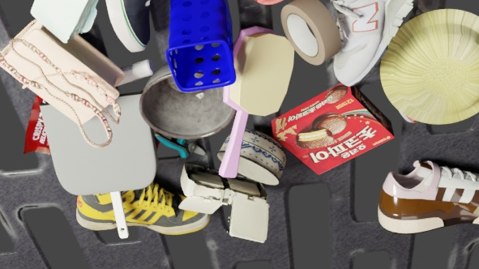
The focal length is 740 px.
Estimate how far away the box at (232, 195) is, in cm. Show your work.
Edges: (182, 191), (268, 216)
Real size across the line of sight ≈ 15.1 cm
Apparent size = √((268 - 182)² + (216 - 191)²) = 90 px
Distance from the camera = focal length × real size / apparent size = 740 × 15.1 / 90 = 124.2 cm
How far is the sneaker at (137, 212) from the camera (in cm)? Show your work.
Edges: (76, 208), (209, 216)
Real size across the line of sight ≈ 23.4 cm
Apparent size = √((209 - 76)² + (216 - 208)²) = 133 px
Distance from the camera = focal length × real size / apparent size = 740 × 23.4 / 133 = 130.2 cm
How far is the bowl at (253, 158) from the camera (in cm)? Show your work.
Edges: (223, 142), (283, 168)
Real size across the line of sight ≈ 10.9 cm
Apparent size = √((283 - 223)² + (168 - 142)²) = 65 px
Distance from the camera = focal length × real size / apparent size = 740 × 10.9 / 65 = 124.1 cm
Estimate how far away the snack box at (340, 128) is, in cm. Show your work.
Edges: (287, 150), (375, 106)
Real size across the line of sight ≈ 16.2 cm
Apparent size = √((375 - 287)² + (150 - 106)²) = 98 px
Distance from the camera = focal length × real size / apparent size = 740 × 16.2 / 98 = 122.3 cm
